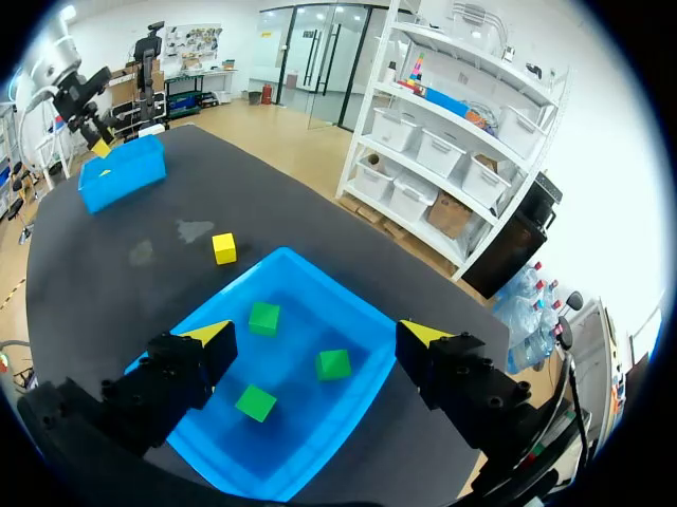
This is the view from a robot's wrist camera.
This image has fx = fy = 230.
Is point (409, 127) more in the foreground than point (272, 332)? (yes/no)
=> No
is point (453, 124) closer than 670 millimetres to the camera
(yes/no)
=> No
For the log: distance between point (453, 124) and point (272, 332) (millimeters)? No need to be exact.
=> Around 1754 millimetres.
